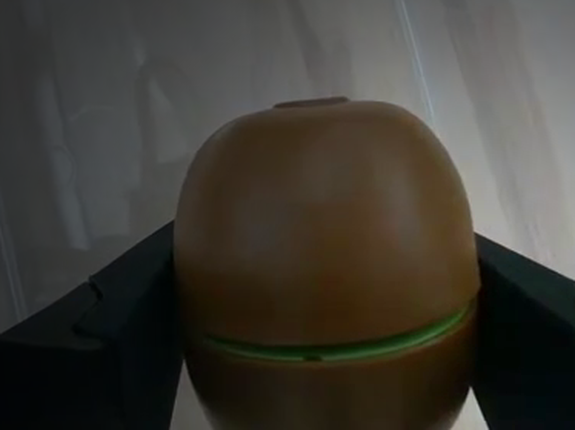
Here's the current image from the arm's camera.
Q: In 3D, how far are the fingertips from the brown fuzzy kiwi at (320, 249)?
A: 43 mm
